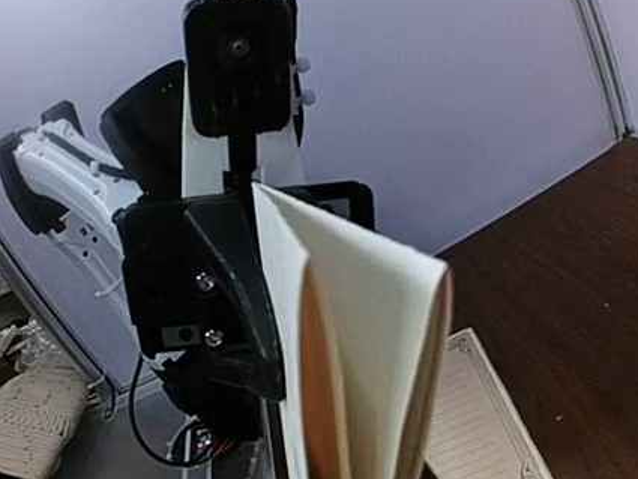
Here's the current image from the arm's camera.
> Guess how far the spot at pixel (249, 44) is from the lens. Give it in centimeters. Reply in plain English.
From the lens, the spot at pixel (249, 44) is about 16.2cm away.
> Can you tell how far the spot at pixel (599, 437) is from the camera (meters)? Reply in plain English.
The estimated depth of the spot at pixel (599, 437) from the camera is 0.382m.
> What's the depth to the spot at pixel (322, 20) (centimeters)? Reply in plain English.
The spot at pixel (322, 20) appears at a camera distance of 65.4cm.
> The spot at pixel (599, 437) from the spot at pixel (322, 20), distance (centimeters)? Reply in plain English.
A string stretched from the spot at pixel (599, 437) to the spot at pixel (322, 20) would measure 60.2cm.
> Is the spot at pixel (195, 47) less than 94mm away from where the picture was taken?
No
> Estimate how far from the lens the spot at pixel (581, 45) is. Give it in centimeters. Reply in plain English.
From the viewpoint of this photo, the spot at pixel (581, 45) is 73.4cm away.
